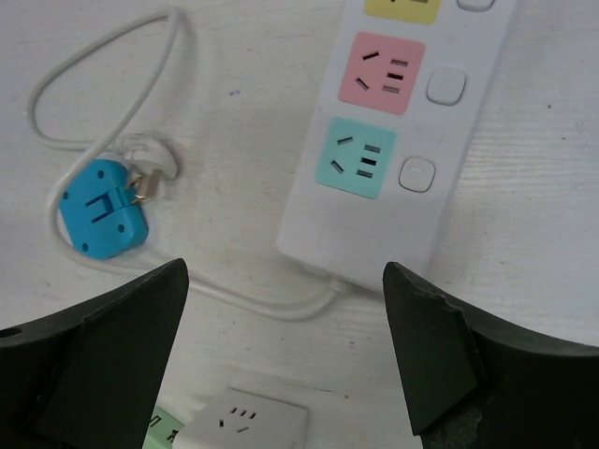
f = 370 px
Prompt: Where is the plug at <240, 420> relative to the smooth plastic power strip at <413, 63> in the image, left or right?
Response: left

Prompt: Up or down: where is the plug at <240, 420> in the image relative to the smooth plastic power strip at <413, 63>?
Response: down

